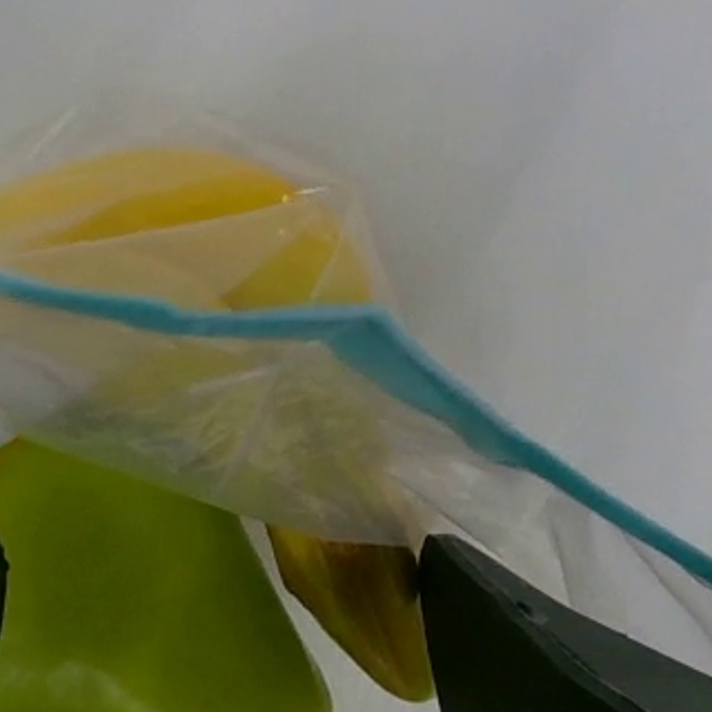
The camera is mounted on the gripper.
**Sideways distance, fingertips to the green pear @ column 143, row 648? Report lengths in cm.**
Left: 1.3 centimeters

